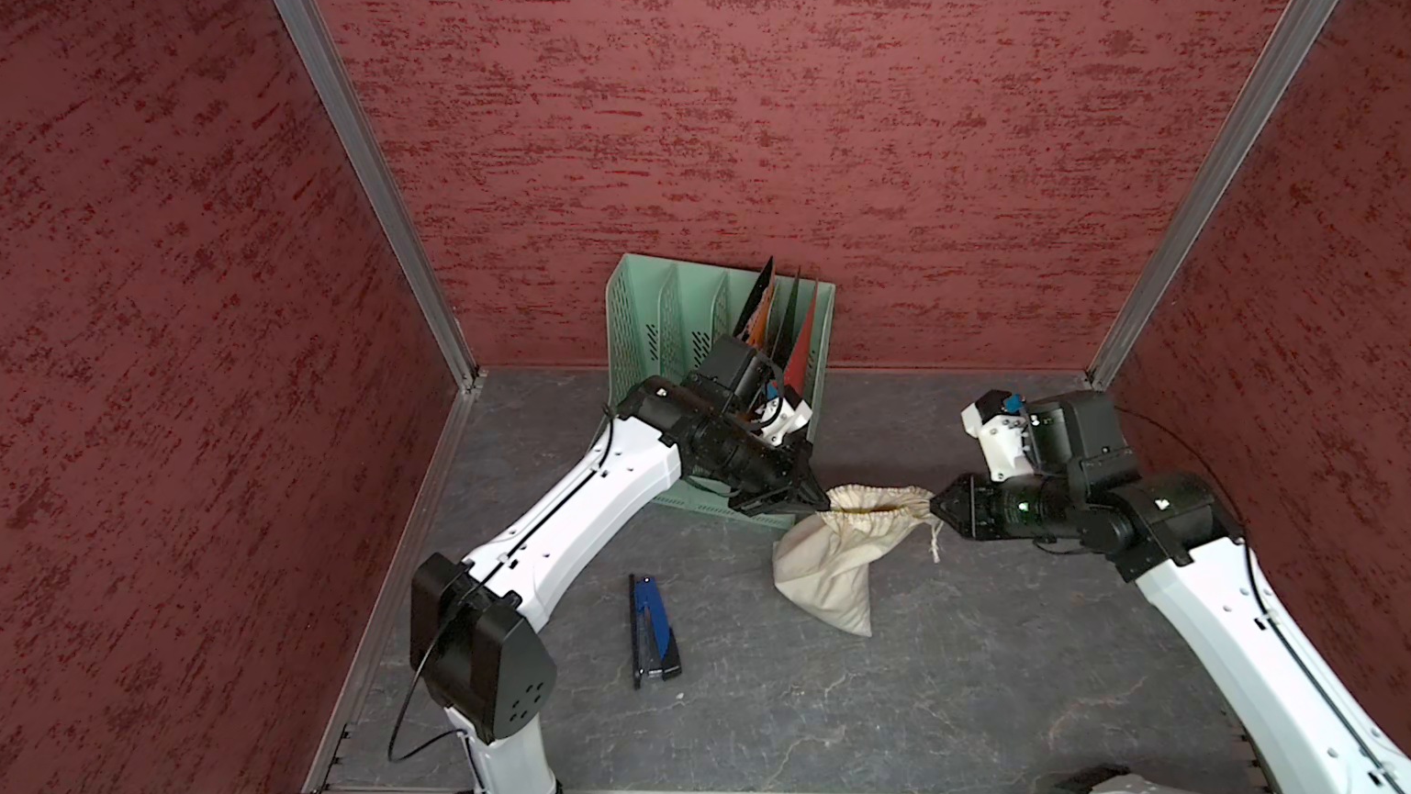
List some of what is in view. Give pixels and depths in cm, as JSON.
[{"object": "orange folder", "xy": [757, 328], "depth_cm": 85.0}, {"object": "black folder", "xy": [739, 332], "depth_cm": 84.9}, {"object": "green perforated file organizer", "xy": [646, 325], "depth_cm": 110.7}, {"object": "blue black stapler", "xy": [654, 646], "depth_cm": 88.3}]
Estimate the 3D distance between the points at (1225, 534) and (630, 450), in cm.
44.4
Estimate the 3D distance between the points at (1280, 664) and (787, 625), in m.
0.593
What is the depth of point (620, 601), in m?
0.947
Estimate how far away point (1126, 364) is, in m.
1.204
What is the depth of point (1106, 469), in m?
0.536
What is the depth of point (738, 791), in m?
0.796
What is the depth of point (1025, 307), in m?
1.160
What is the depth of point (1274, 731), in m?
0.424
